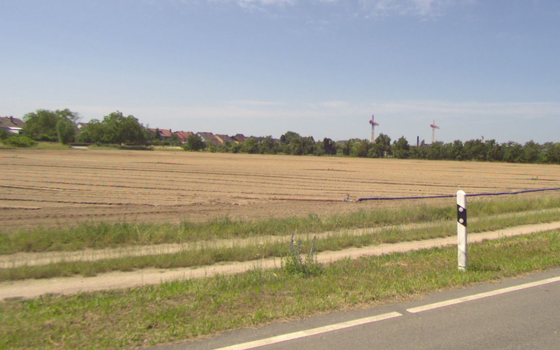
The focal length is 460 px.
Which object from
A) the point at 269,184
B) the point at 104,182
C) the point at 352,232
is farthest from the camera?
the point at 269,184

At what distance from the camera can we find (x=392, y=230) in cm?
1025

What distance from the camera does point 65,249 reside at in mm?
8808

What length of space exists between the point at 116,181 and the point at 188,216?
14.7 m

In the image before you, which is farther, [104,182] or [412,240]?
[104,182]

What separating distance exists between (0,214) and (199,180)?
15336 mm

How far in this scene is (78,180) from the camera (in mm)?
25468

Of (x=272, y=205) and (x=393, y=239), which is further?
(x=272, y=205)

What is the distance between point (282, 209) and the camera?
14.2 metres

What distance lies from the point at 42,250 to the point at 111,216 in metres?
3.36

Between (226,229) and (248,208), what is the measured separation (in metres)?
4.01

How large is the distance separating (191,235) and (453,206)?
28.5ft

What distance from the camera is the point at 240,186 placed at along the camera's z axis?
24.2m

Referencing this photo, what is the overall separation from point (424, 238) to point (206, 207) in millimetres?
6801

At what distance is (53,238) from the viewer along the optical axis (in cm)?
918

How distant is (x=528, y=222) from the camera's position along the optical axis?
42.2 feet

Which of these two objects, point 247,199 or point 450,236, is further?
point 247,199

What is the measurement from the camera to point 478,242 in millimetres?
9246

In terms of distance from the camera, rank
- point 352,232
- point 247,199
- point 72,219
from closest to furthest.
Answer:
1. point 352,232
2. point 72,219
3. point 247,199

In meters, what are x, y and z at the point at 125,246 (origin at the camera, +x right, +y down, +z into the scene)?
(-2.95, 1.32, 9.21)

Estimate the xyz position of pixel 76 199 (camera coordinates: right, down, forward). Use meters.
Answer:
(-6.62, 0.77, 15.76)

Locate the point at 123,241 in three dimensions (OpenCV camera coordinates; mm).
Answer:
(-3044, 1261, 9392)

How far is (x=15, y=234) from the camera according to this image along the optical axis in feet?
29.4
